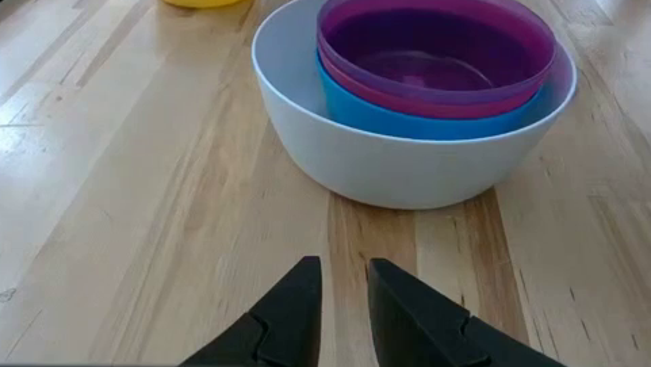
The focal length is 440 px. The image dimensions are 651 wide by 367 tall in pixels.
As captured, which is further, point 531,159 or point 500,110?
point 531,159

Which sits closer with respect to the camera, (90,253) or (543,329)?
(543,329)

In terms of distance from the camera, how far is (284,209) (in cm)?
22.6

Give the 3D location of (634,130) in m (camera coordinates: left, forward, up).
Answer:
(-0.192, 0.281, 0.033)

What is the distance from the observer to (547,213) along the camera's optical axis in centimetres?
22.9

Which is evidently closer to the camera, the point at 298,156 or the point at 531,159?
the point at 298,156

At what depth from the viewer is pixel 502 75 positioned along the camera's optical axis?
25.6 centimetres

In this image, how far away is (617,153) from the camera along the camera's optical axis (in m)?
0.264

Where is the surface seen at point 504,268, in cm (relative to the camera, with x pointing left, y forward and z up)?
(-8.2, 20.3, -3.9)

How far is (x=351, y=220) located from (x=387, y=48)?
0.431 ft

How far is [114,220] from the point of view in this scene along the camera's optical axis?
0.218 metres

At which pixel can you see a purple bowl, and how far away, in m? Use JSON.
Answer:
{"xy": [435, 42], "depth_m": 0.285}

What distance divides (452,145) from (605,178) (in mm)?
131

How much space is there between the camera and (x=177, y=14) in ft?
1.277

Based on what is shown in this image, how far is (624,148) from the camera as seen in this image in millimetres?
267

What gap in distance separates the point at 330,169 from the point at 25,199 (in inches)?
6.50

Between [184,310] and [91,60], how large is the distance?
0.241 m

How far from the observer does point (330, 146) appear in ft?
0.628

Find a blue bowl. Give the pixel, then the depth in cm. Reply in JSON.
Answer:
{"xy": [413, 114], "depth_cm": 19.6}
